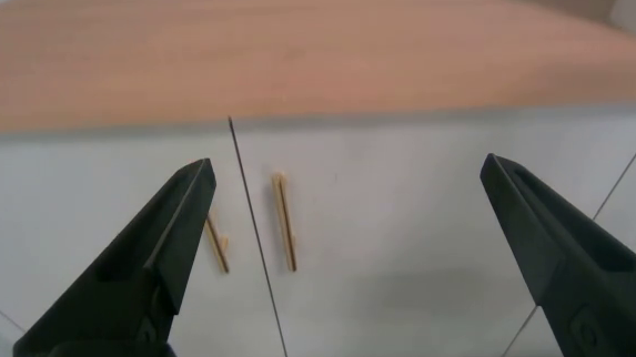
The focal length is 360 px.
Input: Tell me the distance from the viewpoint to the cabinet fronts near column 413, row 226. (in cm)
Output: approximately 40.3 centimetres
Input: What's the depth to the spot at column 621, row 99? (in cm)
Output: approximately 29.1 centimetres
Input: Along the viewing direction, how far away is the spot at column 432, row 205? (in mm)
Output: approximately 381 millimetres
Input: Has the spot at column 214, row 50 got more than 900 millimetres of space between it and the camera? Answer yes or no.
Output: no
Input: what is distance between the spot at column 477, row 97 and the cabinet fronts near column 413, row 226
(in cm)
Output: approximately 16.7 centimetres
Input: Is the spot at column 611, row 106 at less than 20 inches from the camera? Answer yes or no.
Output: yes
